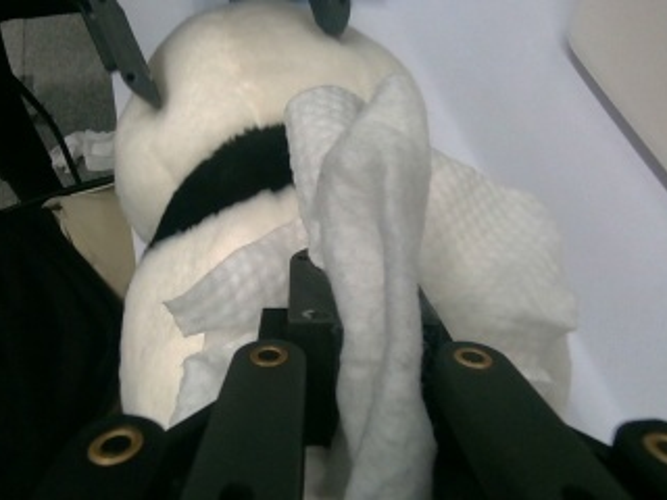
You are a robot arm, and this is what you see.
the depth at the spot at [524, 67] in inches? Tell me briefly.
That's 12.2 inches.

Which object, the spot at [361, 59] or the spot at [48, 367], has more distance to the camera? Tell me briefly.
Probably the spot at [48, 367].

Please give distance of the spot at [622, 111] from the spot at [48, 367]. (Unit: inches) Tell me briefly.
Looks like 16.1 inches.

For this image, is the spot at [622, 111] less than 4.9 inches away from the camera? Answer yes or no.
no

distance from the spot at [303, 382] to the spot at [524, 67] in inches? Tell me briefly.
It's about 12.2 inches.

